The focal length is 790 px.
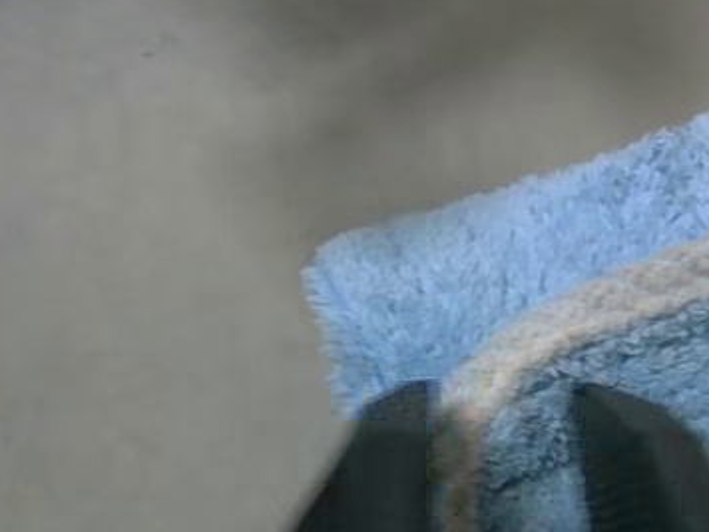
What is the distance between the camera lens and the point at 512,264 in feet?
0.36

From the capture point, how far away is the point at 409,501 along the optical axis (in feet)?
0.23

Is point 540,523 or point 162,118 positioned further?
point 162,118

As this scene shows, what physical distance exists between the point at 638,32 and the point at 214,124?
3.98 inches

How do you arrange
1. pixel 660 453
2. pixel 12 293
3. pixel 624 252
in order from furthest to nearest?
pixel 12 293
pixel 624 252
pixel 660 453

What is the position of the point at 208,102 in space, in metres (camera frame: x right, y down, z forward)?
(-0.032, -0.036, 0.177)

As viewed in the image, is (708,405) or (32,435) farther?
(32,435)

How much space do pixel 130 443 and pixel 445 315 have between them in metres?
0.06

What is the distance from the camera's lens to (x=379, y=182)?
0.536 ft

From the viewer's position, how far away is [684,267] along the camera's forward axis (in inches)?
3.85

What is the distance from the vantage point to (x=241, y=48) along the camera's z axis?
0.607ft

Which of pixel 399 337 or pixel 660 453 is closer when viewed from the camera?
pixel 660 453

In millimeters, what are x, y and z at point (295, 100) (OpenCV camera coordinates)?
(-13, -36, 176)

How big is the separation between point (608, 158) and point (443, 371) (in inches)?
1.72

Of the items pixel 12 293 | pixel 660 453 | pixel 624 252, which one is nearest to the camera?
pixel 660 453

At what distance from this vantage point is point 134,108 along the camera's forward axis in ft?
0.58

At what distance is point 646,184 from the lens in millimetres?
114

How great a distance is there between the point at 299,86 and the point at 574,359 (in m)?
0.10

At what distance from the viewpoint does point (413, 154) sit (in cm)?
16.7

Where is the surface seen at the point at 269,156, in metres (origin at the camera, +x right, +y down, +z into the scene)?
(-0.017, -0.023, 0.168)

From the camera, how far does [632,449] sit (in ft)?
0.25

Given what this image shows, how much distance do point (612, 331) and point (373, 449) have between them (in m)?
0.04
